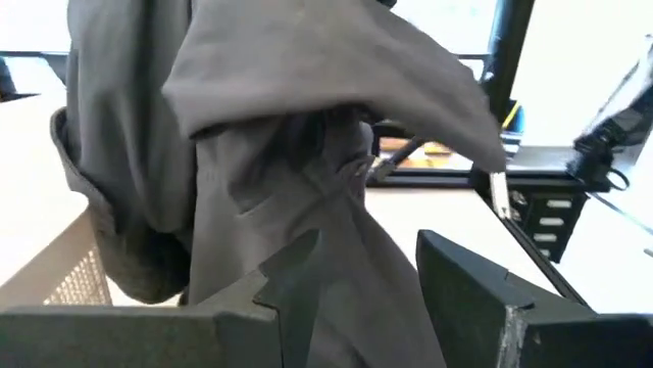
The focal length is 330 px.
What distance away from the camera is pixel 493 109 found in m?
0.620

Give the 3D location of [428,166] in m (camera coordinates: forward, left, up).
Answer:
(0.781, -0.233, 0.052)

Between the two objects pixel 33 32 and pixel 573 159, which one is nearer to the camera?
pixel 573 159

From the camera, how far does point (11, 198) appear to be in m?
0.204

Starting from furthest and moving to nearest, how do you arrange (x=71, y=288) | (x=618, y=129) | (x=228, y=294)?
(x=618, y=129) > (x=71, y=288) > (x=228, y=294)

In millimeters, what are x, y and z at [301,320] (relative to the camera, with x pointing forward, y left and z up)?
(77, 6, -31)

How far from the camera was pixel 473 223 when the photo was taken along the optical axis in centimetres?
59.4

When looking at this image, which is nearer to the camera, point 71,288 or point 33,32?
point 71,288

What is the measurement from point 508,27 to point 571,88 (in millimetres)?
3149

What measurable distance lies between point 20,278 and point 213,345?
16.3cm

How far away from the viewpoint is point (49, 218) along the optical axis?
19.5 cm

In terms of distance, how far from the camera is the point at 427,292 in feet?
0.306

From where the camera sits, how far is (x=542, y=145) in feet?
10.663

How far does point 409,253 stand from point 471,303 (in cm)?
46.7

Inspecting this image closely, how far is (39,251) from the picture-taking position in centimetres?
15.2

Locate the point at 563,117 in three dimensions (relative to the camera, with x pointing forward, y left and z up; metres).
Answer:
(3.092, -2.215, 0.671)

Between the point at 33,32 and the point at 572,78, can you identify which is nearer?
the point at 33,32

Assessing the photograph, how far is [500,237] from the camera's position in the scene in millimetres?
556

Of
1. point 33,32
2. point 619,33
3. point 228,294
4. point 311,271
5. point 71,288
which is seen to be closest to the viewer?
point 228,294

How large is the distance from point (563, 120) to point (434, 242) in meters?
3.787

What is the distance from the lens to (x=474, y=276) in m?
0.070

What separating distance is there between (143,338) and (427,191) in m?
0.701

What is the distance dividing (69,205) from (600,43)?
3.806 meters
